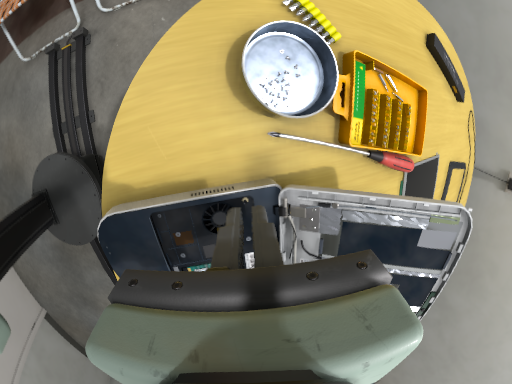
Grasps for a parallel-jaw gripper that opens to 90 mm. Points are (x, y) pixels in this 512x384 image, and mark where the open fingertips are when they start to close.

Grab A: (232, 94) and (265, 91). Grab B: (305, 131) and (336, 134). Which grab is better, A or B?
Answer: A

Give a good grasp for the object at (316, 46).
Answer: [[302, 98], [314, 122]]

